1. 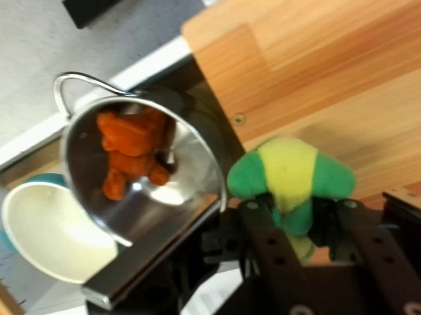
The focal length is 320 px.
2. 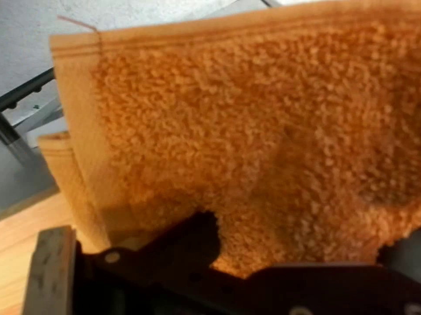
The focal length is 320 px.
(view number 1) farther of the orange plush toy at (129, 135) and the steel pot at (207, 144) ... The orange plush toy.
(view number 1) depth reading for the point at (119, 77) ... 0.225 meters.
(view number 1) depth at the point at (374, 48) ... 0.158 meters.
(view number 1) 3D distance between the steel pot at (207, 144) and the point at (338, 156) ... 0.081 meters.
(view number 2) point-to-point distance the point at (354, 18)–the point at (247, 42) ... 0.032 meters.
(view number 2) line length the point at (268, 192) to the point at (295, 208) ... 0.011 meters.
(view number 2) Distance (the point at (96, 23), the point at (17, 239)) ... 0.623 meters.
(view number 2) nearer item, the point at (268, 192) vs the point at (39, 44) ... The point at (268, 192).
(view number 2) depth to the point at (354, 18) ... 0.091 meters.
